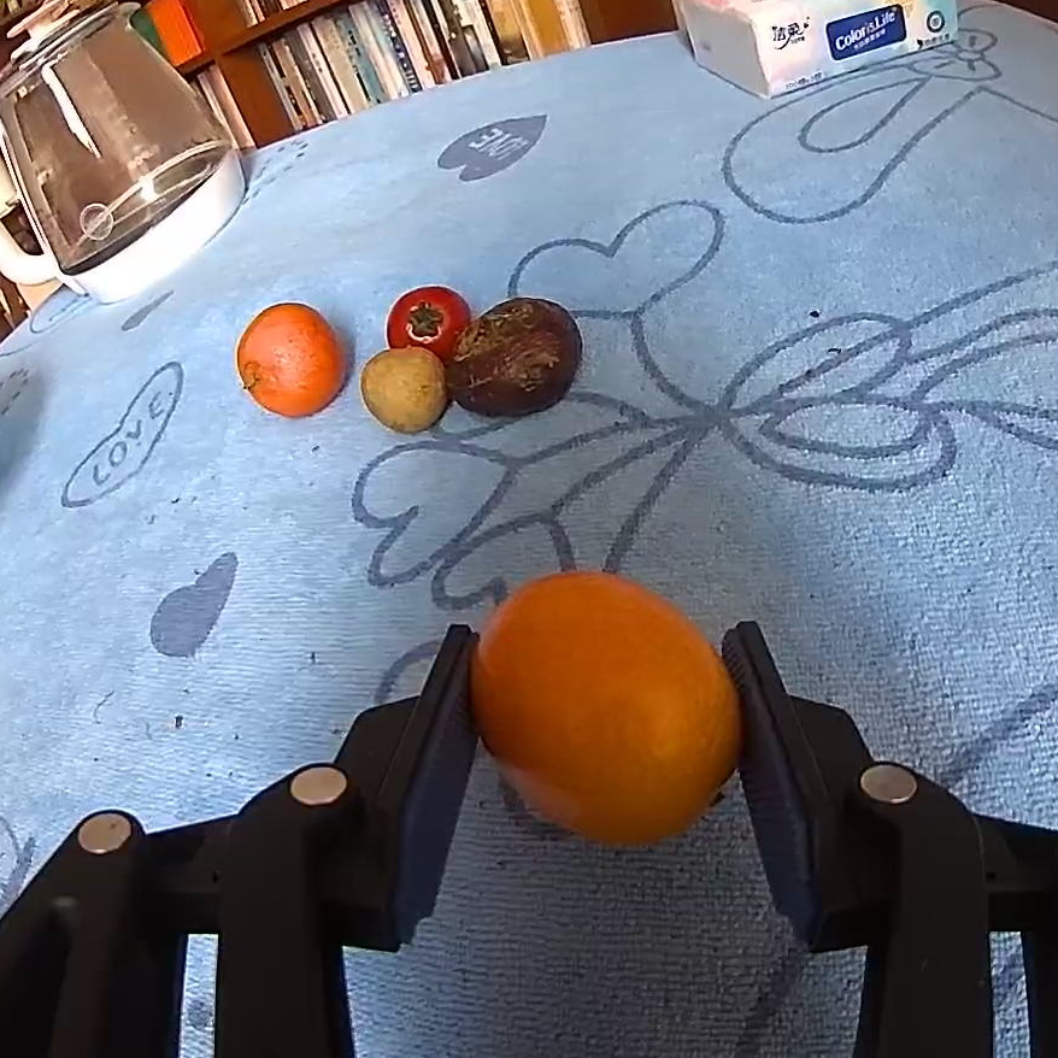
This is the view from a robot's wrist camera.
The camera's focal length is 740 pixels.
Would you say the dark brown fruit near 519,358 is wider than 8 cm? Answer yes or no.
Answer: No.
What distance separates the dark brown fruit near 519,358 from the orange near 599,694? Give it in cm. Use a full sentence.
Answer: Taking depth into account, the dark brown fruit near 519,358 and the orange near 599,694 are 12.4 cm apart.
For my depth test, please say which of the red fruit near 431,313 and the tissue box near 853,10 is the farther object. Use a full sentence.
Answer: Between the red fruit near 431,313 and the tissue box near 853,10, the greater distance from the camera belongs to the tissue box.
What's the distance from my viewpoint to the orange near 599,694? Give it in cm. Tell me briefly.
Answer: The orange near 599,694 sits 9.6 cm from the camera.
